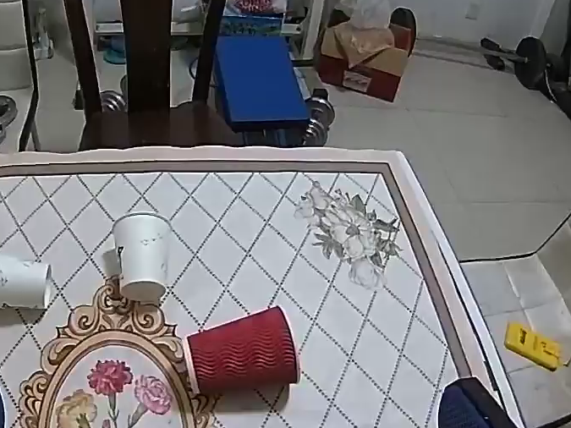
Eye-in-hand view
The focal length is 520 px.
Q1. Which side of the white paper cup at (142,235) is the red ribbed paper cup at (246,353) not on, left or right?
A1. Left

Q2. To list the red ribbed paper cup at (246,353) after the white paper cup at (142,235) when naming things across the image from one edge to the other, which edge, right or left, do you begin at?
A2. Left

